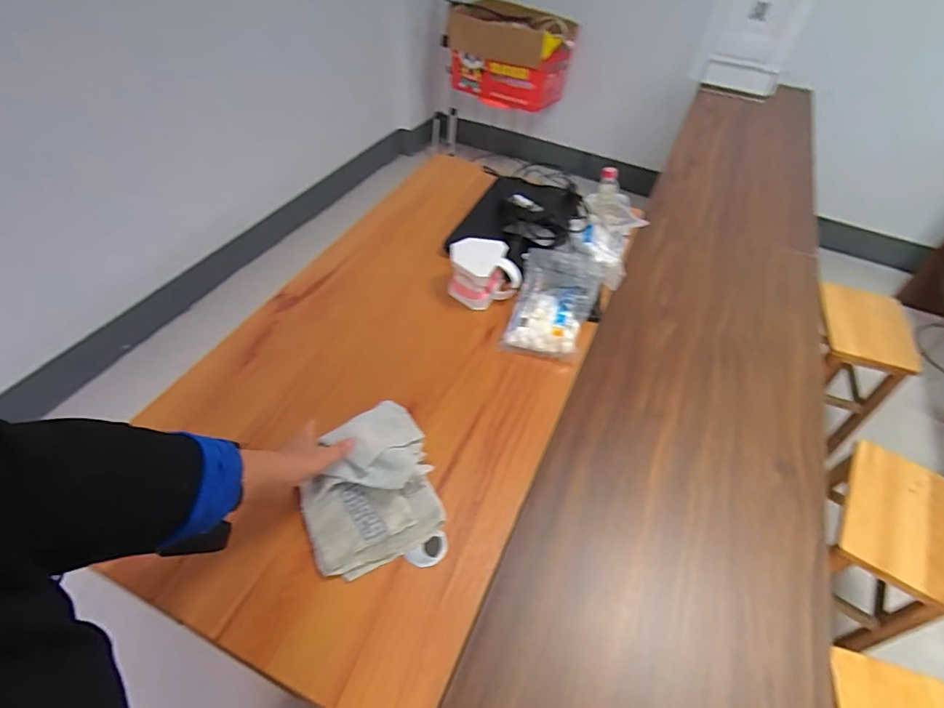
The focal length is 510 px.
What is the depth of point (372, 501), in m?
0.672
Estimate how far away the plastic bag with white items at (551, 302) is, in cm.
95.6
